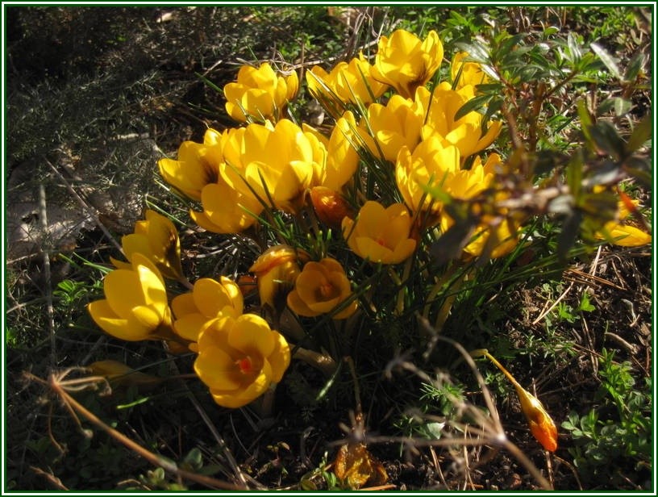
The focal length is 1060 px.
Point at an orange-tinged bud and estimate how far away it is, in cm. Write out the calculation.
Position in the image: (530, 408)
Endpoints: (485, 348), (556, 448)
Span in the image = sqrt((556 - 485)^2 + (448 - 348)^2) = 123 px
True span ≈ 6.0 cm
Depth = focal length * true span / span in the image = 1060 * 6.0 / 123 = 51.7 cm
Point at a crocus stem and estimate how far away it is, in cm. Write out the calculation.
Position in the image: (497, 365)
Endpoints: (479, 348), (520, 386)
Span in the image = sqrt((520 - 479)^2 + (386 - 348)^2) = 56 px
True span ≈ 2.8 cm
Depth = focal length * true span / span in the image = 1060 * 2.8 / 56 = 53.0 cm
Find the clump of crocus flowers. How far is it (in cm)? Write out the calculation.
Position in the image: (318, 215)
Endpoints: (117, 336), (488, 78)
Span in the image = sqrt((488 - 117)^2 + (336 - 78)^2) = 452 px
True span ≈ 21.9 cm
Depth = focal length * true span / span in the image = 1060 * 21.9 / 452 = 51.4 cm
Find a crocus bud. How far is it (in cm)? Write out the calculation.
Position in the image: (277, 274)
Endpoints: (267, 305), (286, 245)
Span in the image = sqrt((286 - 267)^2 + (305 - 245)^2) = 63 px
True span ≈ 3.0 cm
Depth = focal length * true span / span in the image = 1060 * 3.0 / 63 = 50.5 cm
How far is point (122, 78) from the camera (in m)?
0.731
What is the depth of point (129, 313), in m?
0.488
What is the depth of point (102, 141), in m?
0.714
